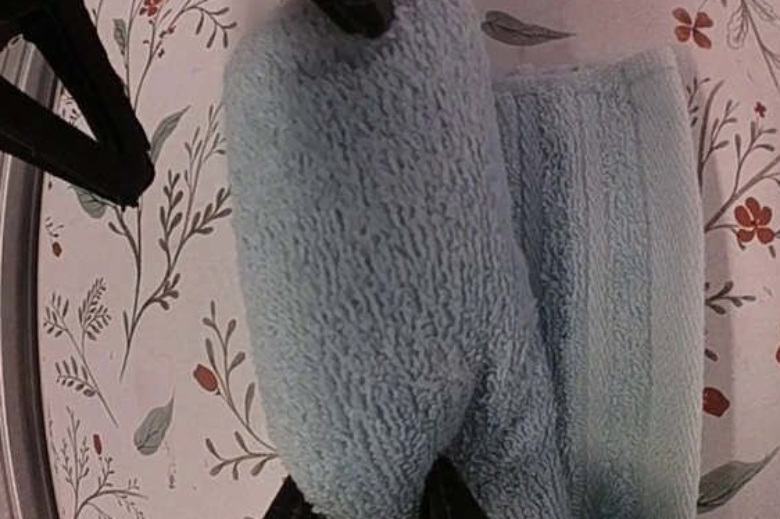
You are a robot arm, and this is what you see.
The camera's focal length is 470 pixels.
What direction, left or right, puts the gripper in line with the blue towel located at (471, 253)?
right

